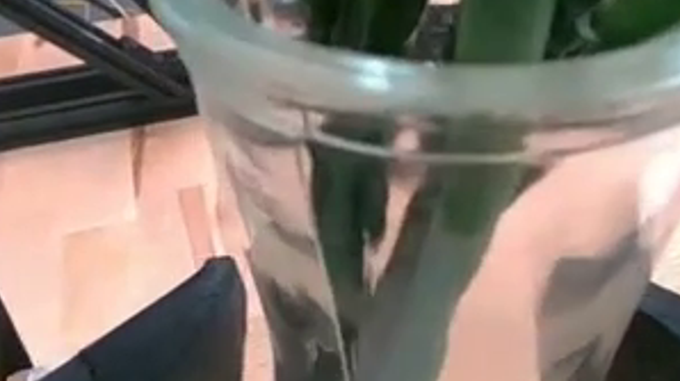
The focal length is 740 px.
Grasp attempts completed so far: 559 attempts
what depth is the vase at 466,242 at
Report lengths in m. 0.064 m
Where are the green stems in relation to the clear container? Inside the clear container.
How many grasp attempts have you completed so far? I have completed 559 attempts so far.
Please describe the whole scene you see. A clear, see-through container with thick green stems in it fills much of the view, close to the camera. Behind it is a pale, pinkish wood-like floor, with a black bar-like structure at the upper left. Dark gripper parts show at the lower left and lower right edges.
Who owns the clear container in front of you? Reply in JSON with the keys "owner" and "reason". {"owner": null, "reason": "The photo doesn't show who owns it."}
